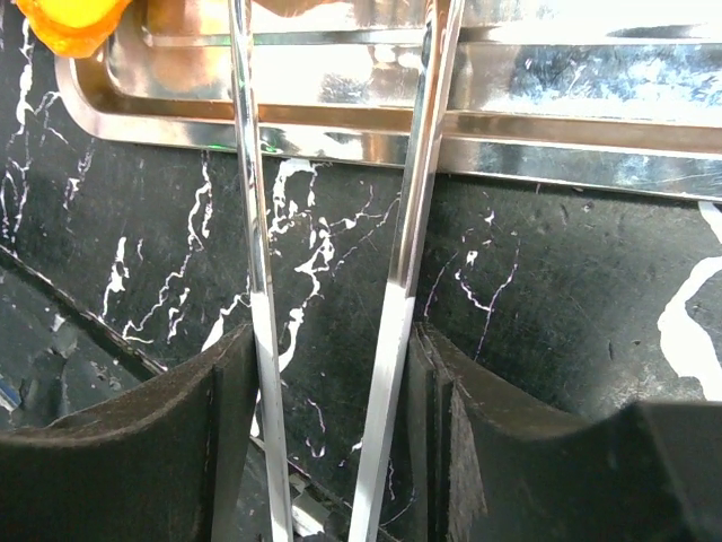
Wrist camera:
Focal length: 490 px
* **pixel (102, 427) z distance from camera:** 0.068 metres
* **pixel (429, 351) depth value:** 0.115 metres
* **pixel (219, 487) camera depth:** 0.101 metres
